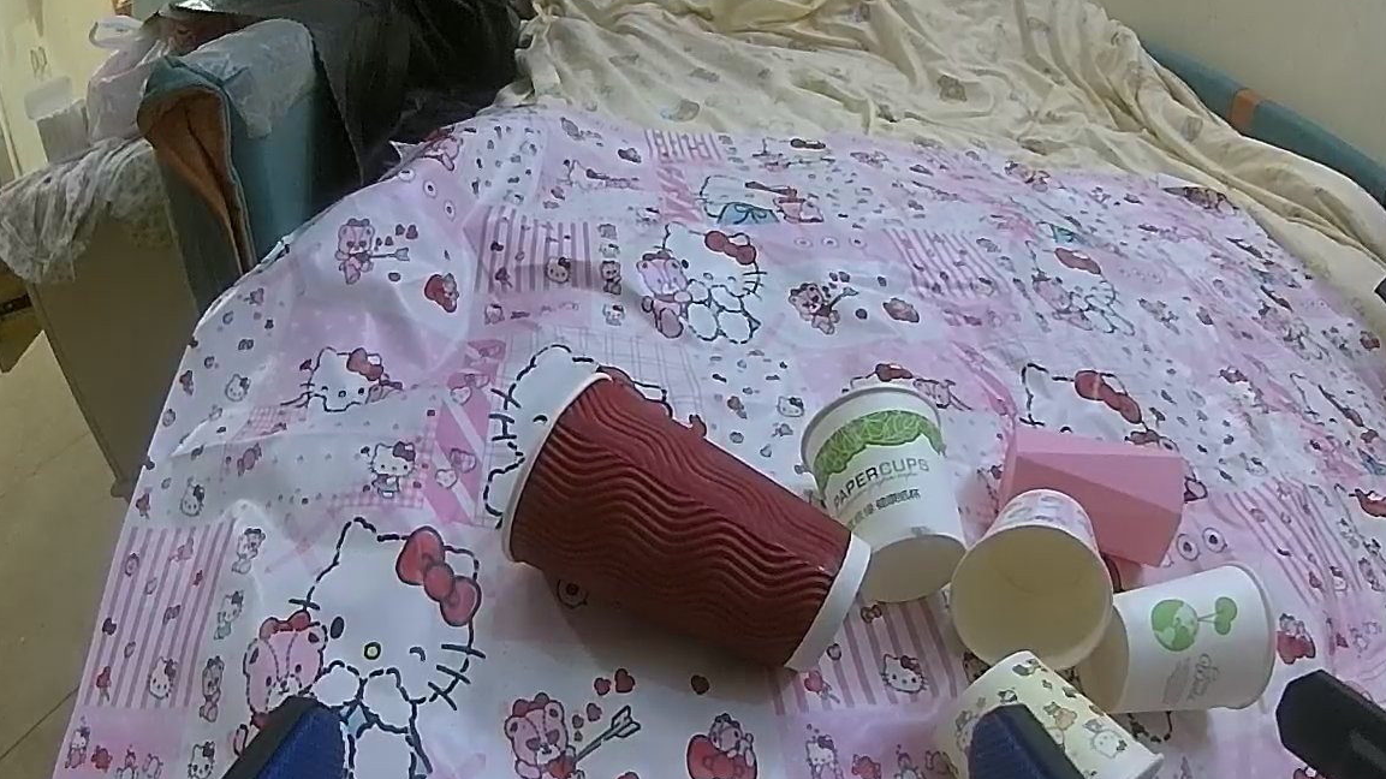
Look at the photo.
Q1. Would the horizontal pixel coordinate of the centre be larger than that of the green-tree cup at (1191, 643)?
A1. no

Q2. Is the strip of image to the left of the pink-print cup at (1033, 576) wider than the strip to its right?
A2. yes

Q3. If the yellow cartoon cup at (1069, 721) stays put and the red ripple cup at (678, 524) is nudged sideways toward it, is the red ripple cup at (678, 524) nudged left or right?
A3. right

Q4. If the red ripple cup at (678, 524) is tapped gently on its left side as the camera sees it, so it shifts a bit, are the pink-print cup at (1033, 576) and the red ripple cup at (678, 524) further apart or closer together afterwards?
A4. closer together

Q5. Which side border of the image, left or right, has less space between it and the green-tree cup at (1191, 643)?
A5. right

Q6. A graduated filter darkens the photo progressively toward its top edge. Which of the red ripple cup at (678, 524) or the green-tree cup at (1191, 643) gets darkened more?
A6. the red ripple cup

